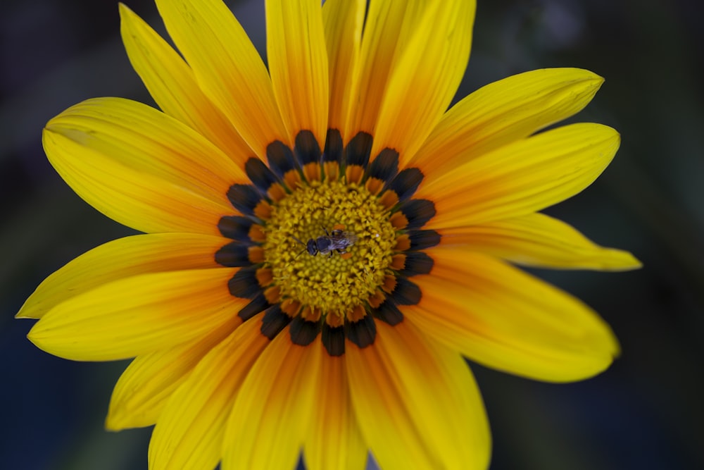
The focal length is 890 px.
camera depth of the insect at (330, 242): 4.4 in
the yellow petal at (138, 314) distance to camera: 4.0 in
distance from the yellow petal at (138, 314) to the flower center at (327, 241): 1.0 in
range to the flower center at (327, 241): 4.4 in
